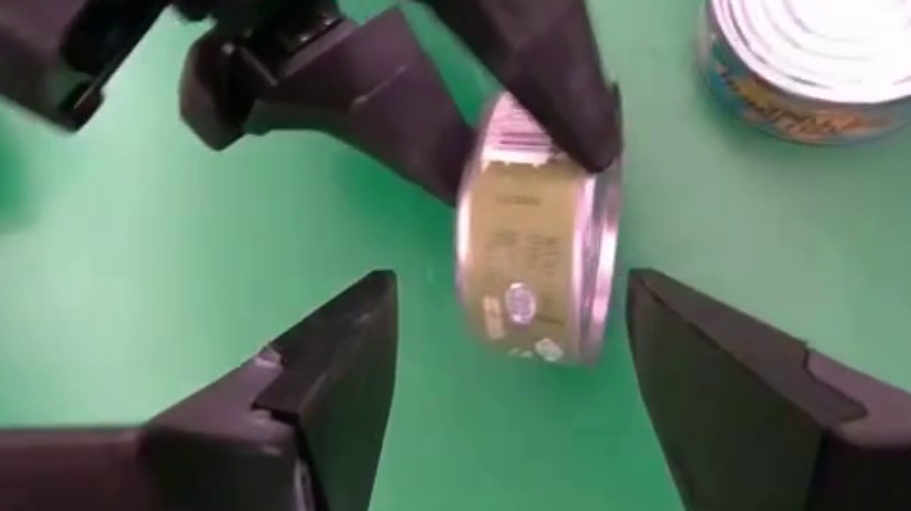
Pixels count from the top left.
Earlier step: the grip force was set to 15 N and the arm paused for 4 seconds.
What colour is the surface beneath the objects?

The surface is green.

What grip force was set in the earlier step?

15 N

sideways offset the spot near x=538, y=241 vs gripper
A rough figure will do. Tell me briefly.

Best guess: 1 centimetre right.

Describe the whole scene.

Dark gripper fingers reach in from the bottom left and bottom right over a green surface. Another set of dark fingers comes in from the top and holds a short tin tilted on its side, with a yellowish-brown label. A second tin with a ridged metal lid sits at the top right.

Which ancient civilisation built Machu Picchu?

Machu Picchu was built by the Inca civilisation.

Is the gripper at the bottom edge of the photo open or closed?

The gripper at the bottom edge is open, with a clear gap between its two fingers.

